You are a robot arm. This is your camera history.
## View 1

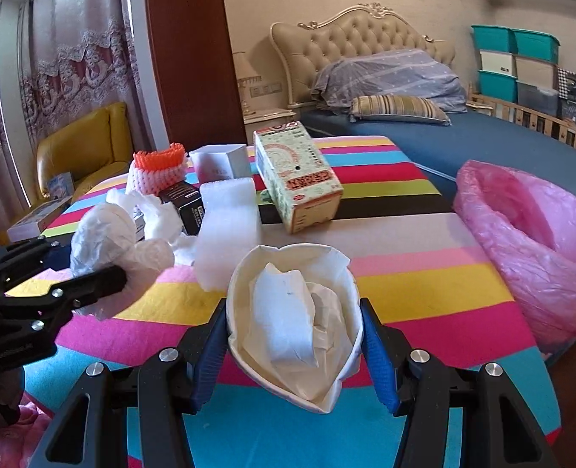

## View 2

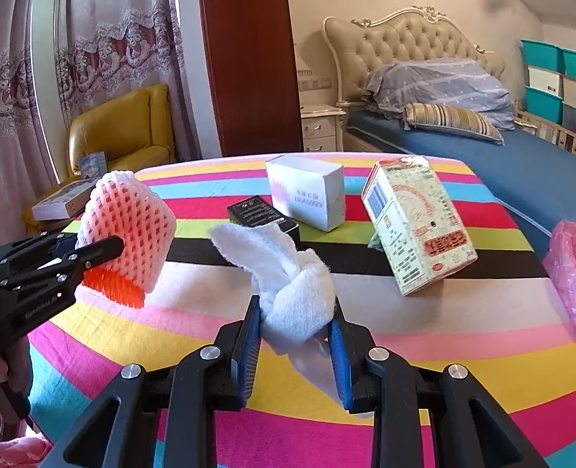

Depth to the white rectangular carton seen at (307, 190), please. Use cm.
About 27 cm from the camera.

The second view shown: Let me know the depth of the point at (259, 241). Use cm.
Approximately 12 cm.

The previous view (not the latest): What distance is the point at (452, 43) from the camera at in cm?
About 197 cm.

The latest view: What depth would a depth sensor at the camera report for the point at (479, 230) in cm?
Estimated at 25 cm.

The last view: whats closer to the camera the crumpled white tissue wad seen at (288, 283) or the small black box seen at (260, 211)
The crumpled white tissue wad, I think.

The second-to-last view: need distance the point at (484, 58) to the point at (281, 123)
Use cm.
Straight line: 287 cm.

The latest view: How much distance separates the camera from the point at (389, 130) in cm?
The depth is 132 cm.

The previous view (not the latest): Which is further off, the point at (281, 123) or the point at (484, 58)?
The farther one is the point at (484, 58).

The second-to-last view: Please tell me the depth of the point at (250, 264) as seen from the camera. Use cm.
I'd say 12 cm.

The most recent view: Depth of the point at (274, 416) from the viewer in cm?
About 13 cm from the camera.

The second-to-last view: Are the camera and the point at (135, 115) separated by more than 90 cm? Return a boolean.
true

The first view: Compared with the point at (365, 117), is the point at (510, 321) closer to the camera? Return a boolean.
true

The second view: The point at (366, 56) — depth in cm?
Roughly 161 cm.

